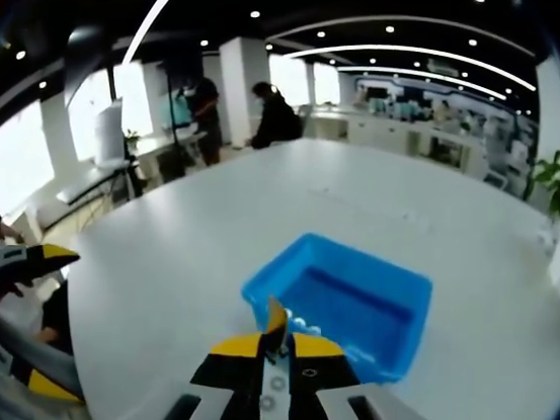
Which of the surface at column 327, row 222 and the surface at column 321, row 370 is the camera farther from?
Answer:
the surface at column 327, row 222
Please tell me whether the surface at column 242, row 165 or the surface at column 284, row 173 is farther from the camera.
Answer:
the surface at column 242, row 165
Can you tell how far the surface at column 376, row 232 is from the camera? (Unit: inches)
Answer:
about 13.8 inches
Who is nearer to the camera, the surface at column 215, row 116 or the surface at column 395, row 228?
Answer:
the surface at column 395, row 228
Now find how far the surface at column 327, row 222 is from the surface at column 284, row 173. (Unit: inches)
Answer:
about 11.2 inches
